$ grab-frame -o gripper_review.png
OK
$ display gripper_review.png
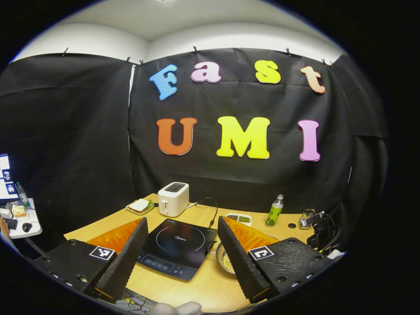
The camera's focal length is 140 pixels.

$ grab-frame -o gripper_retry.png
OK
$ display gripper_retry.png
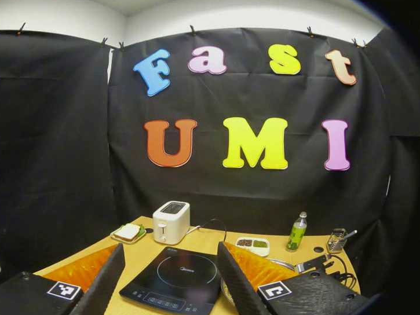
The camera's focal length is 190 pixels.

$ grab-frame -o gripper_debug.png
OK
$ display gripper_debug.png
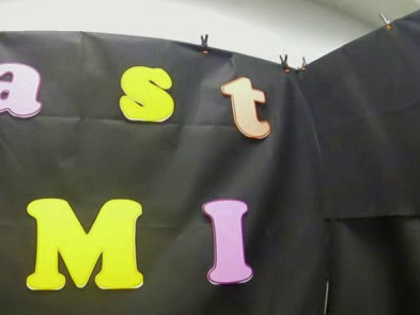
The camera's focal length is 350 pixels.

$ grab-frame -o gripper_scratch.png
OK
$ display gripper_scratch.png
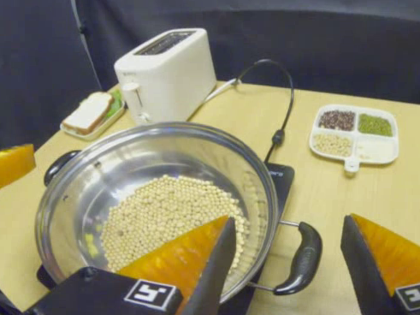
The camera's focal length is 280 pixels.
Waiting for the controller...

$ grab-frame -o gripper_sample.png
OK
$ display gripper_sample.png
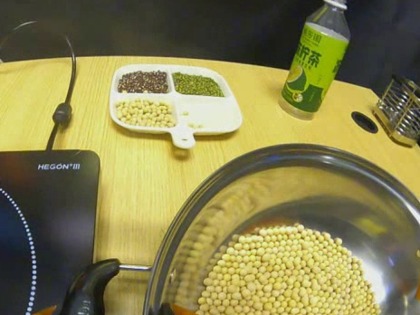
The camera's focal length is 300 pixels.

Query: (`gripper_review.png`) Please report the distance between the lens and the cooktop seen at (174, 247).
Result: 40 cm
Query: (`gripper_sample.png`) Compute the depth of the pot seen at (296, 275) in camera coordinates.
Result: 20 cm
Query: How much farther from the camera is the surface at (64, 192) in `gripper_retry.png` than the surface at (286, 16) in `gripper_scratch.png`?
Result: 17 cm
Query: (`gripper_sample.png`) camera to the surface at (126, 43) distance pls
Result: 48 cm
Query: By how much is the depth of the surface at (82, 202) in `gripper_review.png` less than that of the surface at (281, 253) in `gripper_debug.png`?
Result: 49 cm
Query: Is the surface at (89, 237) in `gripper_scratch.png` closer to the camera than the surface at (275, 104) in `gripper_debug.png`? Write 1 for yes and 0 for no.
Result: 1
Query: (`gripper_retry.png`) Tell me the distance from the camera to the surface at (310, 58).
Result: 80 cm
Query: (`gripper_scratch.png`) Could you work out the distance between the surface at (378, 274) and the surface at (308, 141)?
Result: 41 cm
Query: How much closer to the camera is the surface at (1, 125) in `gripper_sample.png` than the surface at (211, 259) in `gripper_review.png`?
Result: 8 cm
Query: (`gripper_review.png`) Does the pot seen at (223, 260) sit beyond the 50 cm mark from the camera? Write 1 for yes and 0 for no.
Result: 0
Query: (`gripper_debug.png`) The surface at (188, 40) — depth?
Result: 129 cm
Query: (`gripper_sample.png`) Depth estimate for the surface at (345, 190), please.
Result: 22 cm
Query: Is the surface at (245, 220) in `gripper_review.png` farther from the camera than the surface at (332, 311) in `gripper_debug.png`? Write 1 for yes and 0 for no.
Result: 0
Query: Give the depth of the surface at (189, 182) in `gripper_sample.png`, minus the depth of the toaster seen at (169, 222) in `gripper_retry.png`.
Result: -42 cm
